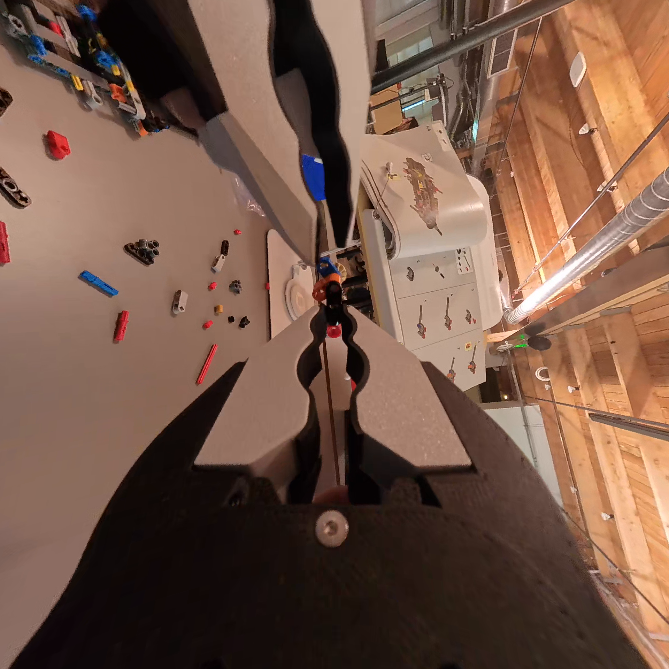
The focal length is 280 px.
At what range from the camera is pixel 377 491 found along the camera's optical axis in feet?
1.366

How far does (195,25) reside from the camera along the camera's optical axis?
73 millimetres

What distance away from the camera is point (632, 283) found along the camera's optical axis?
2.609m

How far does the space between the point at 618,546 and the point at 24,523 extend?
7.283 m

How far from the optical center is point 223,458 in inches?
2.55

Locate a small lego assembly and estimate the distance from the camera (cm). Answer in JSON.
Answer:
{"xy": [327, 286], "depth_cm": 13.4}

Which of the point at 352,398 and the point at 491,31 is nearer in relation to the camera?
the point at 352,398

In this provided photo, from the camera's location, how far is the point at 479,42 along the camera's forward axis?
89.5 cm

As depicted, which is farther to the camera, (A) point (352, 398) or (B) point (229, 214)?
(B) point (229, 214)

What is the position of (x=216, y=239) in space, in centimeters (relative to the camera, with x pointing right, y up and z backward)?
(-14.2, 11.5, -34.0)

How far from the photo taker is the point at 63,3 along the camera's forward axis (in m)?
0.210

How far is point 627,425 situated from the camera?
3350 millimetres

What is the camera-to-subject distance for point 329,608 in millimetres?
41

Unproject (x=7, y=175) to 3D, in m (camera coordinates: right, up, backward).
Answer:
(-0.195, 0.094, -0.167)

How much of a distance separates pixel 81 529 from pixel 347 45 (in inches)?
11.35

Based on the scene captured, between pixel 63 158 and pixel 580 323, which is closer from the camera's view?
pixel 63 158

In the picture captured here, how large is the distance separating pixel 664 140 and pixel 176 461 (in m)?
4.646

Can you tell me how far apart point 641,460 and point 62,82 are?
612.5cm
